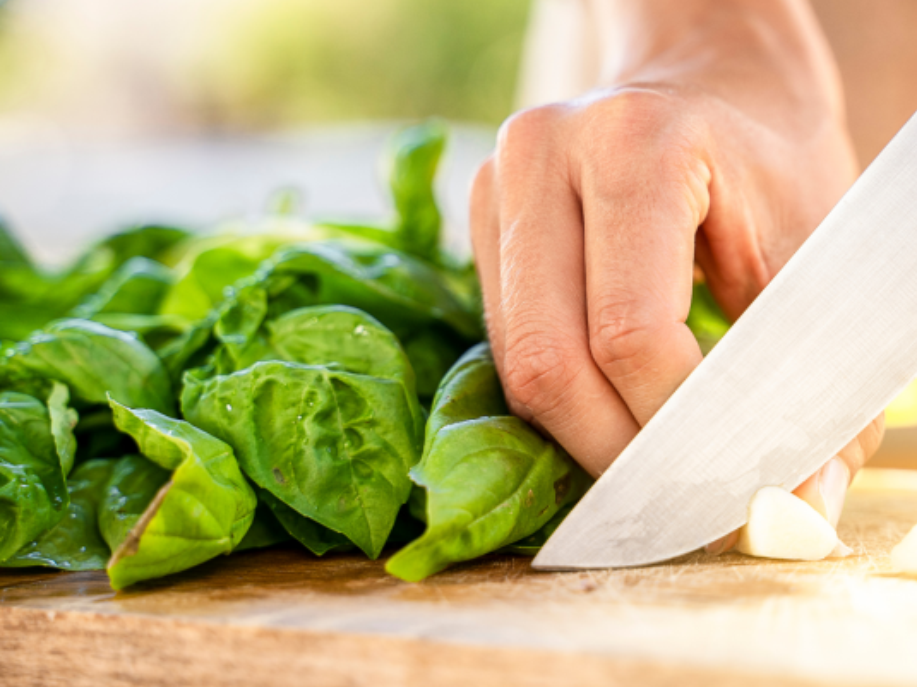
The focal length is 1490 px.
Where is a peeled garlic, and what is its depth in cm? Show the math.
Location: (785, 528)
Edges: (748, 518), (837, 542)
Apparent size = sqrt((837 - 748)^2 + (542 - 518)^2) = 92 px
Actual size ≈ 1.8 cm
Depth = focal length * actual size / apparent size = 1490 * 1.8 / 92 = 29.2 cm
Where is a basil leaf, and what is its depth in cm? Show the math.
Location: (317, 441)
Edges: (187, 376), (408, 485)
Apparent size = sqrt((408 - 187)^2 + (485 - 376)^2) = 246 px
Actual size ≈ 5.0 cm
Depth = focal length * actual size / apparent size = 1490 * 5.0 / 246 = 30.3 cm
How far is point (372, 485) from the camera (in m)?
0.295
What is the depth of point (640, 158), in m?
0.307
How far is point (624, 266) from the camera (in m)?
0.298
